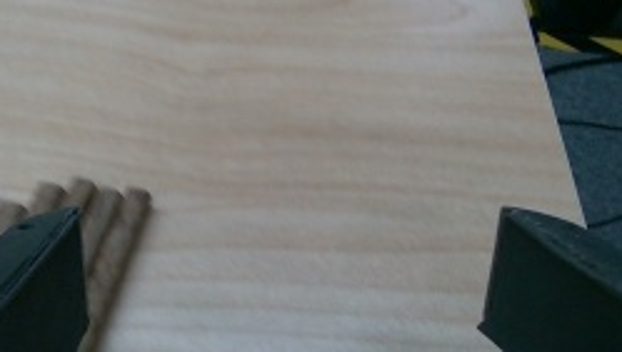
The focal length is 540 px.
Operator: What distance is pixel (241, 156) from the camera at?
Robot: Pixel (241, 156) appears at a camera distance of 6.1 inches.
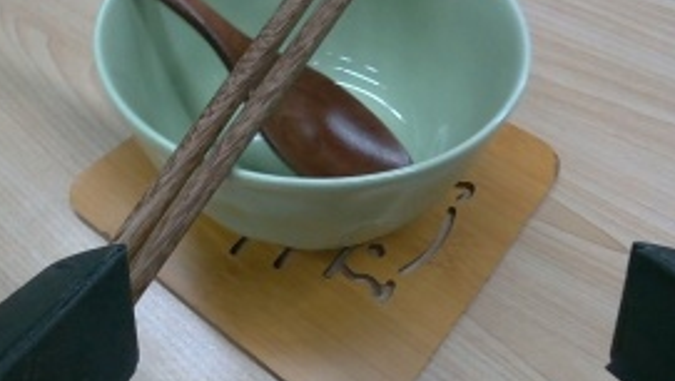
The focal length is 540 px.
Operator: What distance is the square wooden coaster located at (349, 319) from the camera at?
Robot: The square wooden coaster located at (349, 319) appears at a camera distance of 6.7 inches.
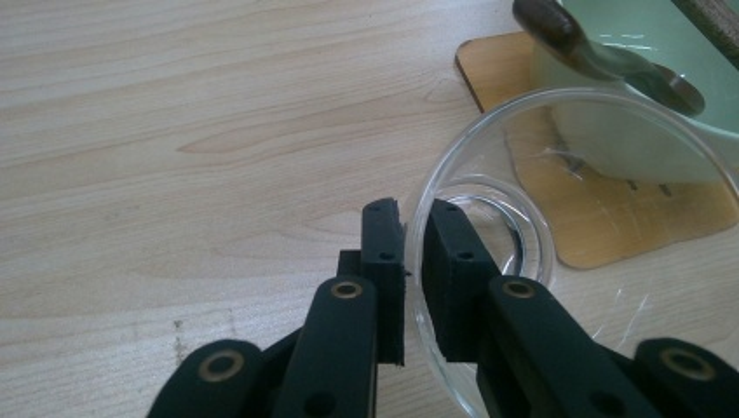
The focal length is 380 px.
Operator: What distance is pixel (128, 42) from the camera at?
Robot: Pixel (128, 42) appears at a camera distance of 8.1 inches.
